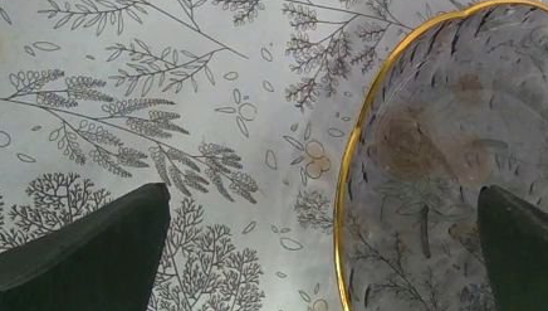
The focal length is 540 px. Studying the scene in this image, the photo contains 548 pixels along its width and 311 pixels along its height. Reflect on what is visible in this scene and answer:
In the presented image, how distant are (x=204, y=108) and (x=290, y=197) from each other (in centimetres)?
5.5

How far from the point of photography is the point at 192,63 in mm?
240

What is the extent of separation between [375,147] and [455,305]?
0.09m

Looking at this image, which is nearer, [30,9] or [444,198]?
[30,9]

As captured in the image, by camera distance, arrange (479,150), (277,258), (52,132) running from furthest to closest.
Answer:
(479,150)
(277,258)
(52,132)

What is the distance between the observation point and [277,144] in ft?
0.82

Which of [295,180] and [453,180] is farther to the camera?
[453,180]

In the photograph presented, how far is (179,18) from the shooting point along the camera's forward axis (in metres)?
0.24

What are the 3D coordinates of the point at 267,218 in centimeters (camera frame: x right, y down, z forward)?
(-0.2, 2.8, 24.4)

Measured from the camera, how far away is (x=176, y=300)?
0.741 ft

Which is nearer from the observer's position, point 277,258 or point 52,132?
point 52,132

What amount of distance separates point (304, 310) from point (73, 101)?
13.1 centimetres

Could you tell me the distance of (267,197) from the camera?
9.64 inches

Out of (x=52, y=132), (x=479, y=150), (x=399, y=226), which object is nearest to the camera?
(x=52, y=132)

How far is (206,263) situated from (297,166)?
0.194ft

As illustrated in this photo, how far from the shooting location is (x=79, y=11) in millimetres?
226

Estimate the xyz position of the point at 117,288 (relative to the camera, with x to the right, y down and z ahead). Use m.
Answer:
(-0.033, 0.028, 0.120)

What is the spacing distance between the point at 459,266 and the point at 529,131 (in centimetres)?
9.5

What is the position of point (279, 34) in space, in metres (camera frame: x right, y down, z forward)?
(0.003, -0.058, 0.257)

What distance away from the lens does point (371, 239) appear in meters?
0.26

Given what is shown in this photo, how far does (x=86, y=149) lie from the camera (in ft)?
0.72

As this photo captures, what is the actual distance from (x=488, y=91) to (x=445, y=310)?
123mm

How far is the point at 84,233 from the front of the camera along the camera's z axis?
11.0 cm
